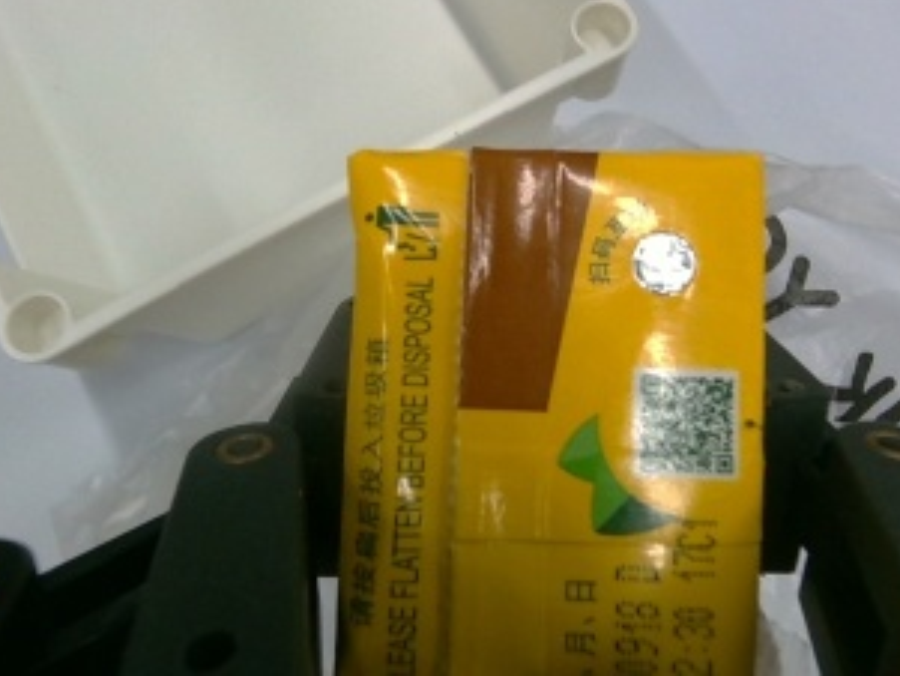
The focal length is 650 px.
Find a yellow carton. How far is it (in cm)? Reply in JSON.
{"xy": [554, 444], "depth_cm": 7.2}
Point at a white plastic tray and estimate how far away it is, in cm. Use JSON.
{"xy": [168, 85], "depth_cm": 26.7}
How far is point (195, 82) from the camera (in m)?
0.267
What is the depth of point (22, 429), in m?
0.241
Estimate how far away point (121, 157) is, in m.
0.260
